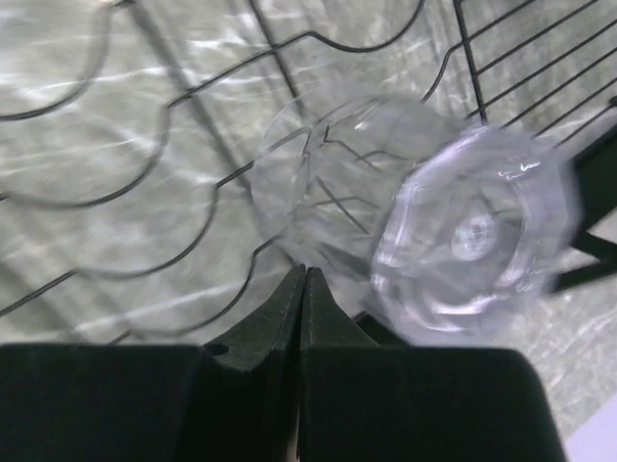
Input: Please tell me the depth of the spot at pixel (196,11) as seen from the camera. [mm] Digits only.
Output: 162
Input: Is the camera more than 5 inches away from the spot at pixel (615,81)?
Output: yes
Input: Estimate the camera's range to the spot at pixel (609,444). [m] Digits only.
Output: 0.438
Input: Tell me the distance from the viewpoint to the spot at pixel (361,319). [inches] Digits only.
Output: 8.6
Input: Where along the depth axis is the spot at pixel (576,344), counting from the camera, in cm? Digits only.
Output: 37.5
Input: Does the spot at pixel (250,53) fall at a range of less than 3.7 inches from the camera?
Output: no
